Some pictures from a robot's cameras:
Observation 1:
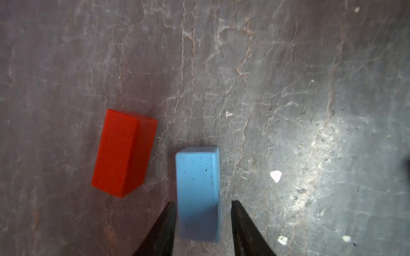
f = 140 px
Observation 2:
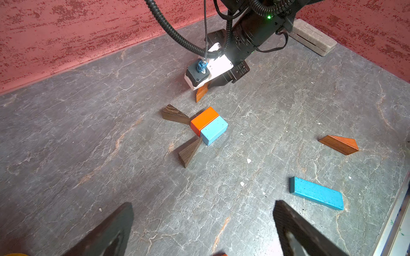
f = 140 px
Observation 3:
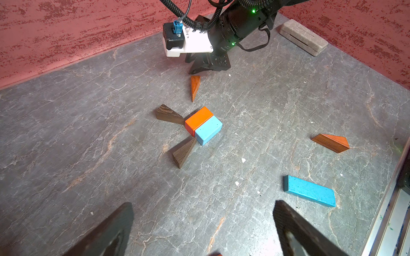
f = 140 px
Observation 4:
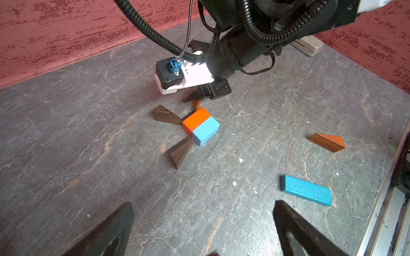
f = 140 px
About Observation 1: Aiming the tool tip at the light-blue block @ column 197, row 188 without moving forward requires 4 mm to the left and 8 mm up.
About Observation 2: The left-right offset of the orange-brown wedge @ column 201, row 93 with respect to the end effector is 6 mm to the left.
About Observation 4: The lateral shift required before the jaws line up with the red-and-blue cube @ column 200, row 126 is 6 mm to the left.
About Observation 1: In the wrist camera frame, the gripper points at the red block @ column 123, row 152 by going up.
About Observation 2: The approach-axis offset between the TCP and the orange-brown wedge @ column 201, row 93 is 301 mm.
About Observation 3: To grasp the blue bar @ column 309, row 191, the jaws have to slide right.
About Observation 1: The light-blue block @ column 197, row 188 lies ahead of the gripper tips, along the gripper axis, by 8 mm.
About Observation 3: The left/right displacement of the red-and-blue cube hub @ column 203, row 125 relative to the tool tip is 1 mm to the left.
